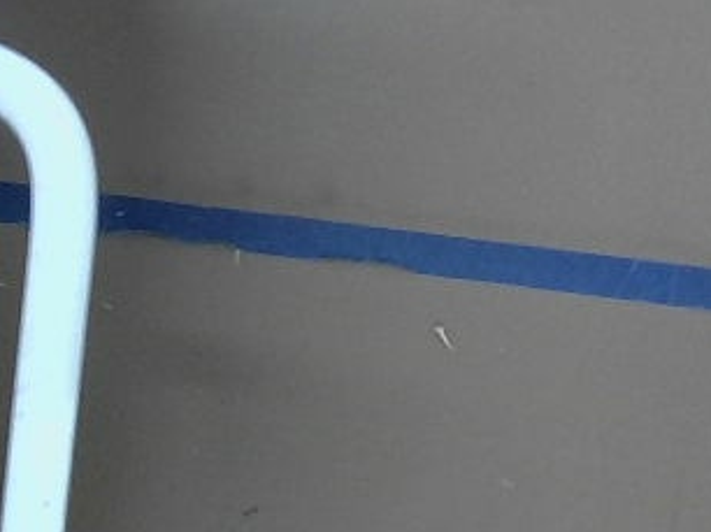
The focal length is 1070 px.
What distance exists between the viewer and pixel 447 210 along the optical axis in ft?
0.854

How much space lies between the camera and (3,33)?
24.9 centimetres

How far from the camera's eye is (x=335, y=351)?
262mm

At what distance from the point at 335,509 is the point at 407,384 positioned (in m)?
0.036

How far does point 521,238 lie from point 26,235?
11.9 cm

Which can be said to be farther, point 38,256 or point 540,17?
point 540,17

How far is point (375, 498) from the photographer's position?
0.266m

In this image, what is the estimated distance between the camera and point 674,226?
0.867ft

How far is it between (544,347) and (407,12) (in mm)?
86

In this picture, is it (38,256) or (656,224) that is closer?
(38,256)

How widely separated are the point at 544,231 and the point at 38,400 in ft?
0.529

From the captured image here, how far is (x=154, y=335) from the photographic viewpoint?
0.848ft

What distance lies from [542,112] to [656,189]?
33 millimetres

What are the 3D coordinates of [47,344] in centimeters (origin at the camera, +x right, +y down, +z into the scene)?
(-3.7, 0.9, 12.5)

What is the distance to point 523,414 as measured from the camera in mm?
267

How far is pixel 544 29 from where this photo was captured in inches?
10.14

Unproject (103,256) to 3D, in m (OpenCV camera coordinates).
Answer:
(-0.061, -0.002, 0.256)

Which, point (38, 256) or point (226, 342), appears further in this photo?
point (226, 342)

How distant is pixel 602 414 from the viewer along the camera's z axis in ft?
0.879

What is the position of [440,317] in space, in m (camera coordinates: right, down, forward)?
(0.020, 0.012, 0.263)

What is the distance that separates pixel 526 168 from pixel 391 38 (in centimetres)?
4.4
